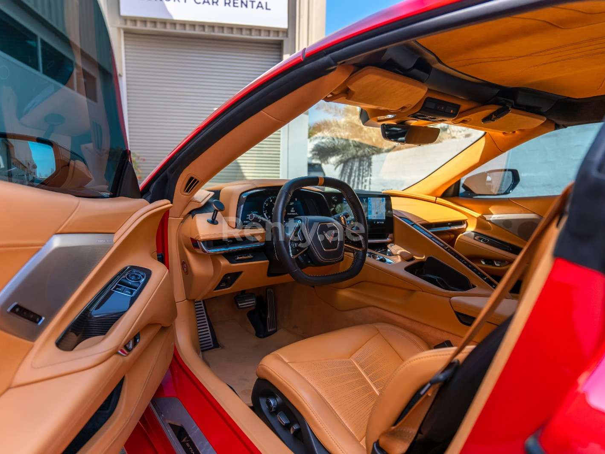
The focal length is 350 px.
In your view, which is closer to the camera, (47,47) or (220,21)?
(47,47)

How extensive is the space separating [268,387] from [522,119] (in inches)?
75.5

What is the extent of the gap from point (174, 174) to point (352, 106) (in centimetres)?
83

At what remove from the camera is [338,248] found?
1.79 metres

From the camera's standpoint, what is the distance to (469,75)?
1.32 m

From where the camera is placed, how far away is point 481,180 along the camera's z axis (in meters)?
3.18

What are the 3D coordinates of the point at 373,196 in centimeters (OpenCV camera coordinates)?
(55, -24, 273)

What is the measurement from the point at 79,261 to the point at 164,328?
0.62 metres

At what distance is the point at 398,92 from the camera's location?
50.9 inches

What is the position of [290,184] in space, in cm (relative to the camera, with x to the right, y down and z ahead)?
(-6, -20, 163)

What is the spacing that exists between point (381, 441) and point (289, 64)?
1.03 m

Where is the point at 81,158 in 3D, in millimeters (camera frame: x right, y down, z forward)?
(-659, -204, 1025)

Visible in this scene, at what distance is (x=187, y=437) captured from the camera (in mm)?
1299

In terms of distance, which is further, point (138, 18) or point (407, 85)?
point (138, 18)

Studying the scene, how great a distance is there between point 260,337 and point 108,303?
4.75 ft

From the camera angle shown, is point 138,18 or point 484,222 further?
point 138,18

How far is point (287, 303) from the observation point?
249cm

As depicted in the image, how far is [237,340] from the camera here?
7.52 ft

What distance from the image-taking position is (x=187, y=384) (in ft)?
4.86

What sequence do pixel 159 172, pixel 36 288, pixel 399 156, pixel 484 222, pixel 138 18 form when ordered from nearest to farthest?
pixel 36 288
pixel 159 172
pixel 484 222
pixel 399 156
pixel 138 18

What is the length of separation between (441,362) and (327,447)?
0.54 meters

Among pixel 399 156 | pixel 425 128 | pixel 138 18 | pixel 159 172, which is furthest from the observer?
pixel 138 18

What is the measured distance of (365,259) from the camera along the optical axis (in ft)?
6.13
